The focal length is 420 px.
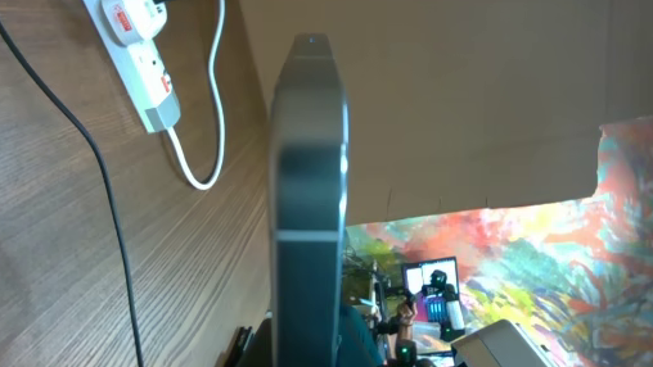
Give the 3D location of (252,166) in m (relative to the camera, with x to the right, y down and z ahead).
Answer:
(-0.140, -0.032, 0.778)

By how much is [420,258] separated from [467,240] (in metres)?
0.30

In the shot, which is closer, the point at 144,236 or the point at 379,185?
the point at 144,236

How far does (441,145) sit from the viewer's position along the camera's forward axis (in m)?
0.90

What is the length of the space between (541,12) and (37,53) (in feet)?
2.61

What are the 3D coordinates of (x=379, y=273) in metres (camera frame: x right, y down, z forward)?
(0.327, 0.562, 2.591)

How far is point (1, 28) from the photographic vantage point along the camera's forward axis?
0.990ft

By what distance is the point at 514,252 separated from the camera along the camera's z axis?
2.65 m

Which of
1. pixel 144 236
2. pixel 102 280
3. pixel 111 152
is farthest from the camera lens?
pixel 144 236

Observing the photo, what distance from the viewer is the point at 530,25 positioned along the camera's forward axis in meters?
0.79

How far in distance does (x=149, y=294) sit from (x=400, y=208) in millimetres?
647

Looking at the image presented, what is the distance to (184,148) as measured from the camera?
1.789ft

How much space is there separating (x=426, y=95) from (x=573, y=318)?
266.3 cm

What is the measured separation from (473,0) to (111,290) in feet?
2.46

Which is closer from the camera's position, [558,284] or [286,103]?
[286,103]

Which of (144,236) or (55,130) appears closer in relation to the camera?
(55,130)

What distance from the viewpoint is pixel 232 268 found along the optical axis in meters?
0.64

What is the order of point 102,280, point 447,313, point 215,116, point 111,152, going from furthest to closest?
1. point 447,313
2. point 215,116
3. point 111,152
4. point 102,280

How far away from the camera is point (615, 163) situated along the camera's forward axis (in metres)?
2.48

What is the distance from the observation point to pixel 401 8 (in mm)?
786

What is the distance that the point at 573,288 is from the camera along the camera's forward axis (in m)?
2.73

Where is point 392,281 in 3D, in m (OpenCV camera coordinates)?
(0.405, 0.609, 2.588)

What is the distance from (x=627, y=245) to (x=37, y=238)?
3125 mm
